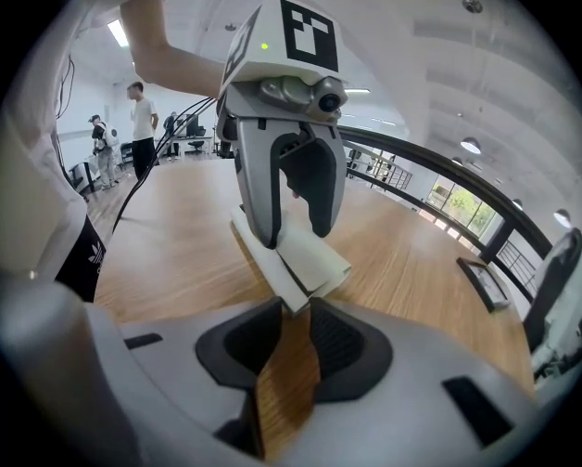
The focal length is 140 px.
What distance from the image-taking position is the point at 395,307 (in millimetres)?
125

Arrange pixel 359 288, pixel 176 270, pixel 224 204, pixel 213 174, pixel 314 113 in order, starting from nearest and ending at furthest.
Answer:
pixel 314 113
pixel 176 270
pixel 359 288
pixel 224 204
pixel 213 174

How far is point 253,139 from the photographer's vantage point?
8.0 centimetres

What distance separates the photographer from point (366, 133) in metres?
0.589

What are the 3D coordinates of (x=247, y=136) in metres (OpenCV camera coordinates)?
(-0.029, -0.064, 0.078)

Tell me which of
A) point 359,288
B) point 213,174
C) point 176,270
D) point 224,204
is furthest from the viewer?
point 213,174

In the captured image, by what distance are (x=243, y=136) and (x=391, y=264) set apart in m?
0.241

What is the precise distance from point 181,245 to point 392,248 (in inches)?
12.86

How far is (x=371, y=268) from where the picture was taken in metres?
0.171

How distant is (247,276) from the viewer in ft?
0.443

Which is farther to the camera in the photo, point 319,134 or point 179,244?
point 179,244

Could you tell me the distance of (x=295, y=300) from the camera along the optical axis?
4.83 inches

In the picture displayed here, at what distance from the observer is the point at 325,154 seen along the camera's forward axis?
12.5cm

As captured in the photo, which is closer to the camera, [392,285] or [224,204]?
[392,285]

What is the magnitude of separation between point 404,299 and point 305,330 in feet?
0.432

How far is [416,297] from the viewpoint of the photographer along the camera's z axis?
0.136 meters

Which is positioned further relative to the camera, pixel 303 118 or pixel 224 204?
pixel 224 204

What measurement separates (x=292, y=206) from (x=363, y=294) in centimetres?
21.4

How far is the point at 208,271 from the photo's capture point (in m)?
0.130

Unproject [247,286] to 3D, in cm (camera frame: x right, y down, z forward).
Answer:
(-4.1, 5.1, 12.6)

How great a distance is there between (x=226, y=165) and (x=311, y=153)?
17.54 inches

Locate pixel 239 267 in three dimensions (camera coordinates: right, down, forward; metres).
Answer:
(-0.054, 0.036, 0.141)

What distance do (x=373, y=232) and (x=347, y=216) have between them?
6.5 cm
